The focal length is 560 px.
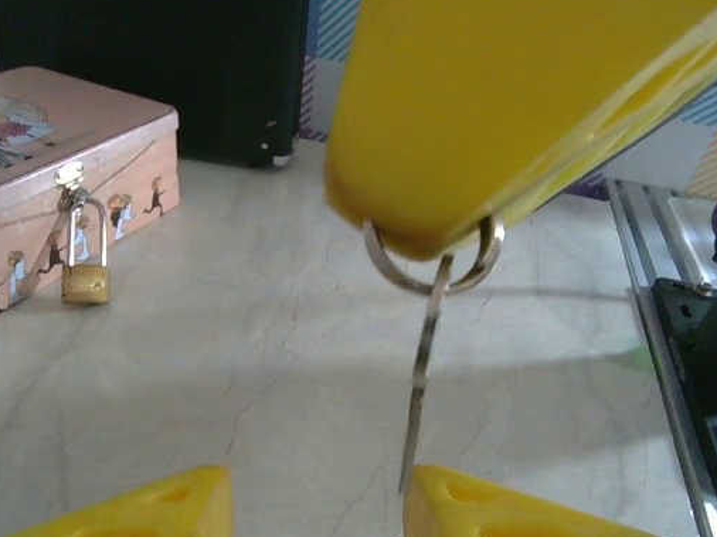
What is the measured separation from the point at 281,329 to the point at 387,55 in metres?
0.330

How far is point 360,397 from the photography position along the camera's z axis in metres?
0.334

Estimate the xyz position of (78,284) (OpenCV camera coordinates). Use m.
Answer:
(-0.185, 0.010, 0.354)

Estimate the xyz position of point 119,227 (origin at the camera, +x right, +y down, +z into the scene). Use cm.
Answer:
(-18.8, -3.3, 42.6)

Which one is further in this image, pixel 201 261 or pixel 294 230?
pixel 294 230

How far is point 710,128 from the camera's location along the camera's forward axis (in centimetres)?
61.2

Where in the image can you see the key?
(424, 371)

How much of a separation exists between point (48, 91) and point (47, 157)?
131mm

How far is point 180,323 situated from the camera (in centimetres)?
36.4

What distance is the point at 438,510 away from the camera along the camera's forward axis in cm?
7.3

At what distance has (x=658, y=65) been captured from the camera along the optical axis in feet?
0.168

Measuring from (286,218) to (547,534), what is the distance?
1.442 feet

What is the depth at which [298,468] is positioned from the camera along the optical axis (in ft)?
0.939

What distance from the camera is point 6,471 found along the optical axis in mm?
258

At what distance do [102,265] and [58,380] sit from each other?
8.9 cm

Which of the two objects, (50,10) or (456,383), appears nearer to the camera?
(456,383)

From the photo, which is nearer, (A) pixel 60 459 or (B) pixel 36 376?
(A) pixel 60 459

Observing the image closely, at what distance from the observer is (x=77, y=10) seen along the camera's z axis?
18.96 inches
